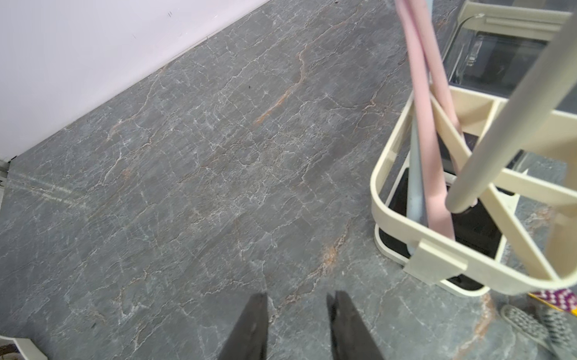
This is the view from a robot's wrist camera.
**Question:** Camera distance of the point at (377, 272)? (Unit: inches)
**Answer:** 8.4 inches

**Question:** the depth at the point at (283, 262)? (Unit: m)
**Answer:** 0.238 metres

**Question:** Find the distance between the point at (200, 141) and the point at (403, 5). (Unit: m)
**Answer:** 0.272 metres

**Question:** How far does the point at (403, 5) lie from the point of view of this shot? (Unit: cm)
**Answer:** 10.2 centimetres

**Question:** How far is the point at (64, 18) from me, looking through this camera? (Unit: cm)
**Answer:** 34.8 centimetres

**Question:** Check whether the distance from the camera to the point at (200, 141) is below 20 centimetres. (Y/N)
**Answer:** N

